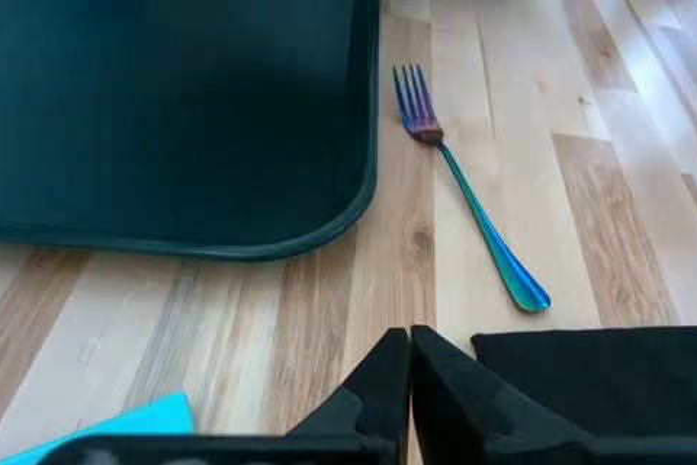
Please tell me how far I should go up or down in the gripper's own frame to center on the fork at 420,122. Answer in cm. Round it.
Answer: up by 4
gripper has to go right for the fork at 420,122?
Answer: yes
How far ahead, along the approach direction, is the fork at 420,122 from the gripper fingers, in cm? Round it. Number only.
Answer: 24
